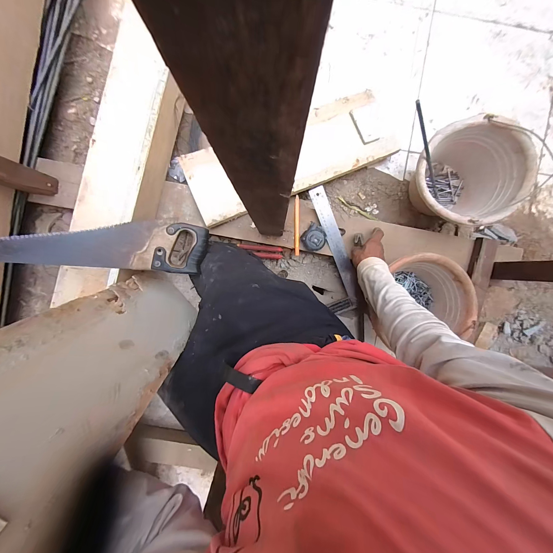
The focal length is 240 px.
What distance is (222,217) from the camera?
1.995 ft

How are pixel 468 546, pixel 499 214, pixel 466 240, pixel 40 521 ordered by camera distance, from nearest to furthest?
pixel 468 546 → pixel 40 521 → pixel 499 214 → pixel 466 240

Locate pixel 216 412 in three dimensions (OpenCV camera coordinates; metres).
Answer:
(-0.103, 0.233, 0.407)

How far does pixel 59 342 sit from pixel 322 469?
366mm

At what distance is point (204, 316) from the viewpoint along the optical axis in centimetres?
54.2

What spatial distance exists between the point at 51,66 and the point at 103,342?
0.728 metres

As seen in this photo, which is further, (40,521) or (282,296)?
(282,296)

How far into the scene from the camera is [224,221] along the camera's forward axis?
0.616 m

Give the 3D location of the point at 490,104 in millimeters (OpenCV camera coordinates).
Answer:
(627, -502, 695)

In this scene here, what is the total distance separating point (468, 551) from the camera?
121 millimetres

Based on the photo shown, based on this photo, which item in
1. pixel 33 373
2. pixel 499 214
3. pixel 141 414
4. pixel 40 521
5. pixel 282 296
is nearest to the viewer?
pixel 40 521

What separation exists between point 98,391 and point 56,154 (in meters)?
0.721

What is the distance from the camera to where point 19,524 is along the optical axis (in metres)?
0.199

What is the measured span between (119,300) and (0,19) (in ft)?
2.071

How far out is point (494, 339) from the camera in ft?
2.427

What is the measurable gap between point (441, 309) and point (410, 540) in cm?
62.9

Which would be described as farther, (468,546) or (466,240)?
(466,240)

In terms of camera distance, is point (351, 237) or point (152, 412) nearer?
point (351, 237)

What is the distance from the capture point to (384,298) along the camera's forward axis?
1.551 ft

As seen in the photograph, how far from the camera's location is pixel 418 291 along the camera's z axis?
66.6cm

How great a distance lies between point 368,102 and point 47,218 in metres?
0.974

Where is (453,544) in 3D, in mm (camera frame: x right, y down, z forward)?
(93, 141, 125)

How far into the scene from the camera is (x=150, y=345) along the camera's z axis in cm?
45.8
